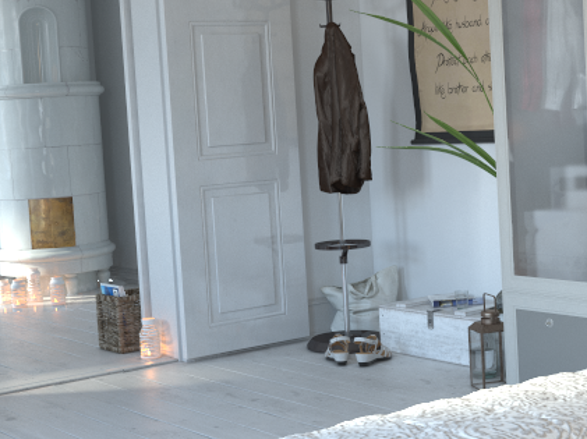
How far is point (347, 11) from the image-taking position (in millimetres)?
5957

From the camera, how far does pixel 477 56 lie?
17.5 ft

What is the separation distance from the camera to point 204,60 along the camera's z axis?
5.40m

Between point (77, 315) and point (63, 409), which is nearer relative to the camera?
point (63, 409)

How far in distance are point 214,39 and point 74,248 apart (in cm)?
274

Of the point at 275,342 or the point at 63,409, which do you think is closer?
the point at 63,409

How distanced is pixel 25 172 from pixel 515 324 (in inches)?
166

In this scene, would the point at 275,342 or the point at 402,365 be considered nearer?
the point at 402,365

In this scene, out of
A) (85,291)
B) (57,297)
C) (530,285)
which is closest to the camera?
(530,285)

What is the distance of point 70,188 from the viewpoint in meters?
7.75

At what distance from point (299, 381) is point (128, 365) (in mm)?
876

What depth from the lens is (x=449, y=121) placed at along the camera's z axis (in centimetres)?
553

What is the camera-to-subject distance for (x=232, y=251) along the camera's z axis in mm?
5514

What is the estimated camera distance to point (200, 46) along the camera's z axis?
212 inches

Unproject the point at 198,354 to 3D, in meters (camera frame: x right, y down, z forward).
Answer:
(-0.42, 0.59, 5.43)

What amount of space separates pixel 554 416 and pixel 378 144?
4.28 m

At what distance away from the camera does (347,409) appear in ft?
14.5

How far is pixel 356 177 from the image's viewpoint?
5424mm

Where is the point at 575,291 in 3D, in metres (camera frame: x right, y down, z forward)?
(0.93, 0.24, 4.07)

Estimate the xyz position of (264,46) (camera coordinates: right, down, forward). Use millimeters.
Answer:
(-132, -783, 5589)

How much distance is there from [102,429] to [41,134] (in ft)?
12.1

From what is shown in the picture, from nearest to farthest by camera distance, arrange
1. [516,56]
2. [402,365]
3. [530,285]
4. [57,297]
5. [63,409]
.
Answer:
[530,285], [63,409], [402,365], [516,56], [57,297]

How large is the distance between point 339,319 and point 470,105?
3.94 ft
